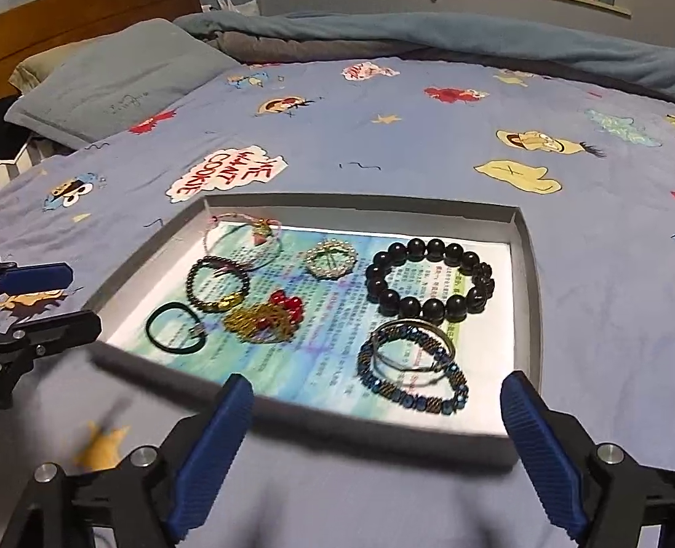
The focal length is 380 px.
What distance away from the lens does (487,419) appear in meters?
0.171

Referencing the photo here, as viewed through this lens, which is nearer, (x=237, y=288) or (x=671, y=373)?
(x=671, y=373)

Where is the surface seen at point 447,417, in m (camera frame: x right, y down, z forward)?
(0.054, 0.073, 0.175)

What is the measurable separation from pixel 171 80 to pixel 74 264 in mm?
779

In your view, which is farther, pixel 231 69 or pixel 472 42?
pixel 231 69

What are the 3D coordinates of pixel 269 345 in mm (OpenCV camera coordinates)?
(-44, 45, 235)

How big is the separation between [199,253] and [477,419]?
0.893 feet

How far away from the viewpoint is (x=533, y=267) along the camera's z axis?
0.676 ft

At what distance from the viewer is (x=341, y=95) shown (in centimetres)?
70.8

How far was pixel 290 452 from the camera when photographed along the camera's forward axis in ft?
0.573

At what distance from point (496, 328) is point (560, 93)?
767 millimetres

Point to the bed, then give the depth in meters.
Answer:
(624, 223), 0.287 meters

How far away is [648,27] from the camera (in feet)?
4.051

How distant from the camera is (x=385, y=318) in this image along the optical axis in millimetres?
240

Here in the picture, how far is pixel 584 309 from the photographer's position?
0.712ft

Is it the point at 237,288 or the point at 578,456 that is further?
the point at 237,288

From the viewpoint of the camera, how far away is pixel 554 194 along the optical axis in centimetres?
33.9

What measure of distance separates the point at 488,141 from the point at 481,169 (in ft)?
0.324
